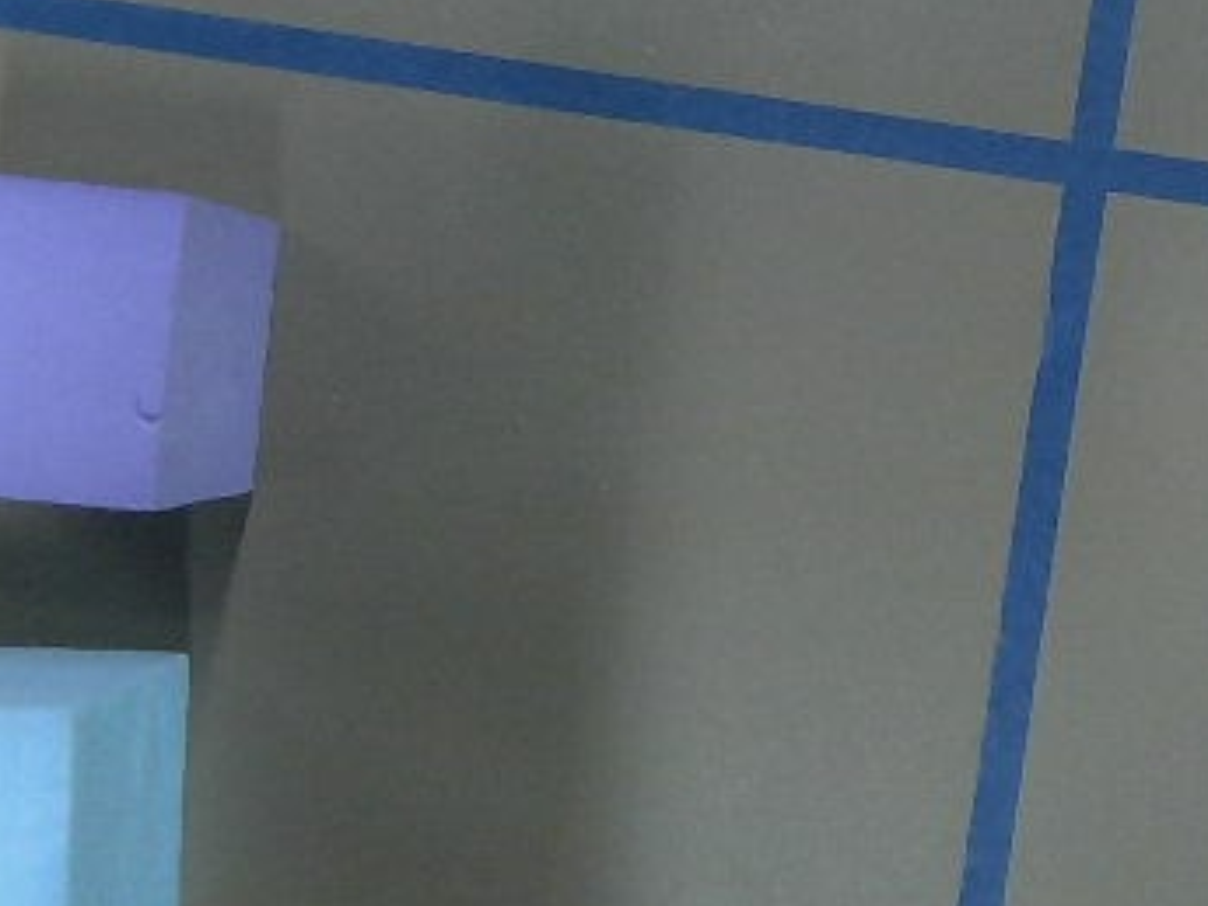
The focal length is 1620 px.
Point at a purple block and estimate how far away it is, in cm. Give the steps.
Pixel: (50, 337)
Edge pixels: (36, 498), (70, 182)
Size in the image = √((70 − 36)² + (498 − 182)²) = 318 px
True size ≈ 5.9 cm
Distance from the camera = focal length × true size ÷ size in the image = 1620 × 5.9 ÷ 318 = 30.1 cm
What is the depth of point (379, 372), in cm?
36.1
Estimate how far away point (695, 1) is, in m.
0.366
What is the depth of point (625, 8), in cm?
36.5
